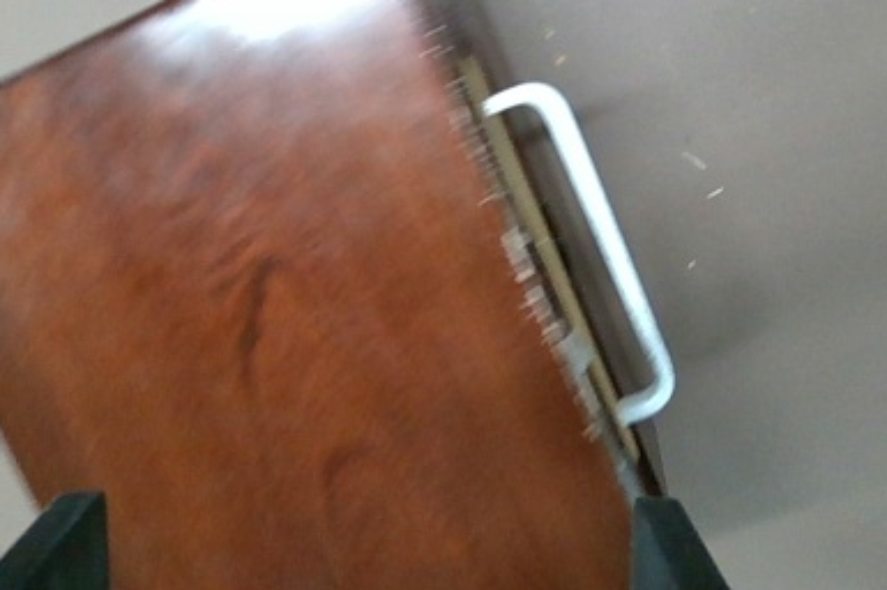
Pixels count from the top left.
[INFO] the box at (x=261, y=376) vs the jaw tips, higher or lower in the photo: Higher.
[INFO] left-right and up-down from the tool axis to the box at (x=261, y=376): Left 6.1 cm, down 4.0 cm.
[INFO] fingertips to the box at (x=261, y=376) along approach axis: 21.4 cm.
